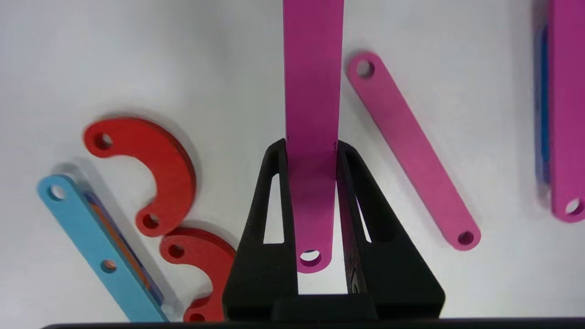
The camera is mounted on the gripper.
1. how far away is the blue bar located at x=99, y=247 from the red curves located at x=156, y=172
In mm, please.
57 millimeters
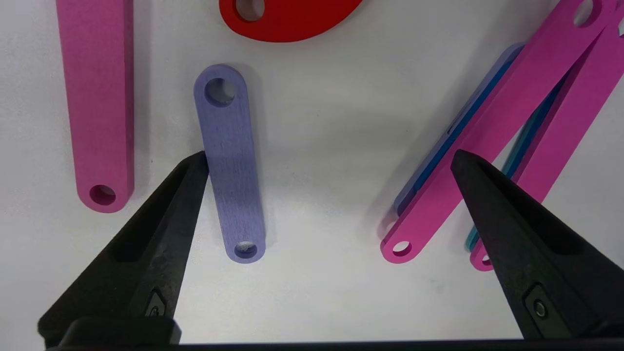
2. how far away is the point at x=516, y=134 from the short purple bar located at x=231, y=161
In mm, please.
125 millimeters
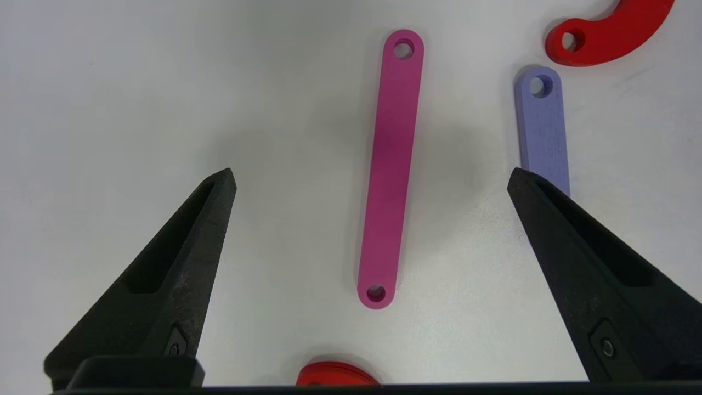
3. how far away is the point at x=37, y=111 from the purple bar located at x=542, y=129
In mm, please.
240 millimeters
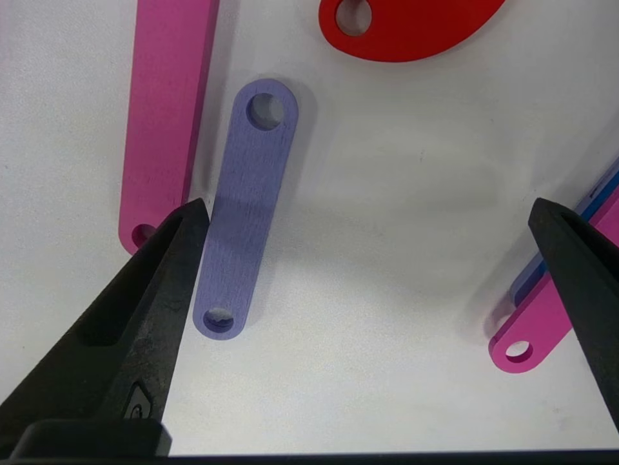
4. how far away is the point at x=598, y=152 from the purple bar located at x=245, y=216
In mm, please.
112 millimeters
